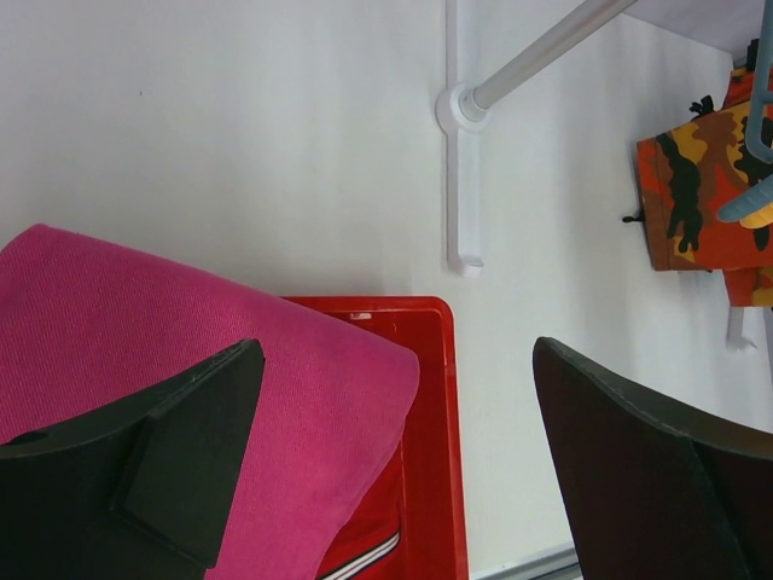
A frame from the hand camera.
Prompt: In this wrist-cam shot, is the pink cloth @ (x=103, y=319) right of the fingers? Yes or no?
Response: No.

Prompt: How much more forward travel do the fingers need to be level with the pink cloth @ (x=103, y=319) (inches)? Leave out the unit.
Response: 2.3

